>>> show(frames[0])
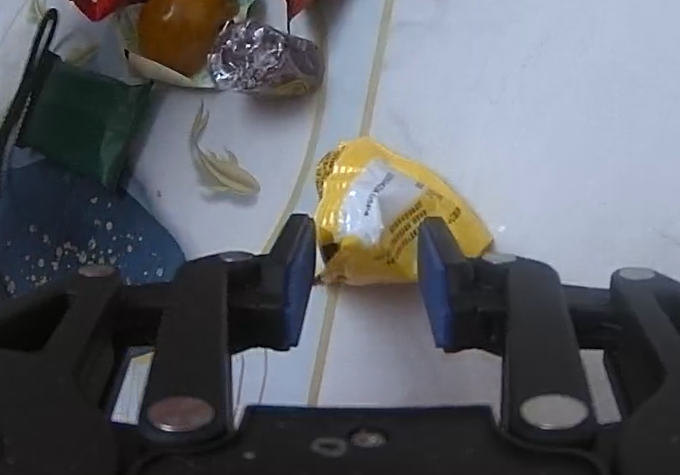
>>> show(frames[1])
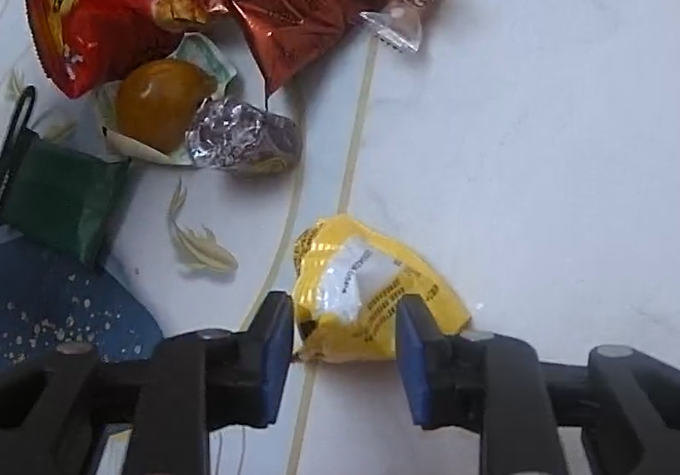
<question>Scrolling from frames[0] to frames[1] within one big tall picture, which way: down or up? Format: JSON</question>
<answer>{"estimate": "up"}</answer>
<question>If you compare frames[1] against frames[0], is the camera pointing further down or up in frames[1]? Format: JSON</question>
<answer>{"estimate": "up"}</answer>
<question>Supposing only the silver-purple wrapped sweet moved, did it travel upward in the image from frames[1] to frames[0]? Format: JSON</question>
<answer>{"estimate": "yes"}</answer>
